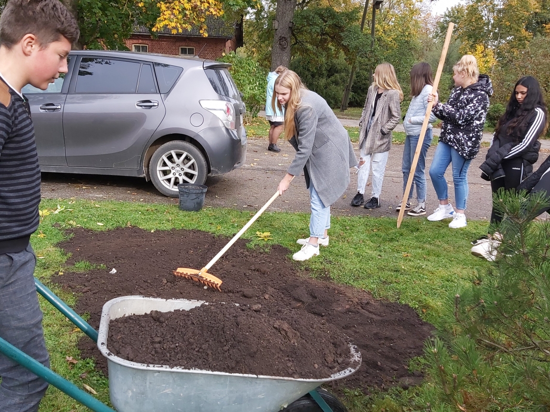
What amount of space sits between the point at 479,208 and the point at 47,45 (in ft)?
24.9

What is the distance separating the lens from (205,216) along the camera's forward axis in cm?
656

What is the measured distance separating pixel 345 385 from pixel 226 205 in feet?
14.2

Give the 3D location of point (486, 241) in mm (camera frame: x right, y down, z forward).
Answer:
(908, 154, 2280)

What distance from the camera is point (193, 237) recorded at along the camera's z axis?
5612mm

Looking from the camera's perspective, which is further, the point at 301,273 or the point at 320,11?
the point at 320,11

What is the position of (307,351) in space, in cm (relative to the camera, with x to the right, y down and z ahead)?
(16, 72, 256)

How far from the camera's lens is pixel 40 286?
2.40 m

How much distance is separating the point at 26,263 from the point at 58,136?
5.63 meters

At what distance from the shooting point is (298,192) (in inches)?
334

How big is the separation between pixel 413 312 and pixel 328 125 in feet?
6.58

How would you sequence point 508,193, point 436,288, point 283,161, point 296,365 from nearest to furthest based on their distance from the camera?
point 508,193, point 296,365, point 436,288, point 283,161

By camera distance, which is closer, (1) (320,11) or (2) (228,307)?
(2) (228,307)

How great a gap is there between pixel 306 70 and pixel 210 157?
26907 millimetres

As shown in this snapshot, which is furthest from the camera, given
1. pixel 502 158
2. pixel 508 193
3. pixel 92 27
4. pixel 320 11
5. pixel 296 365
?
pixel 320 11

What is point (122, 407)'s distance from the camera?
2.09 metres

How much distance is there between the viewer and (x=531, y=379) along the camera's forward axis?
5.63 feet

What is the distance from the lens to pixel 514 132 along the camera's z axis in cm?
585

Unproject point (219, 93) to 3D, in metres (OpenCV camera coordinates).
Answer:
(-0.80, -1.63, 7.41)

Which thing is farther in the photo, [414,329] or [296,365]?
[414,329]

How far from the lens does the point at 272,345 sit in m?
2.50

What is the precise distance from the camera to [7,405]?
2009mm

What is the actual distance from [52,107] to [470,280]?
6562mm
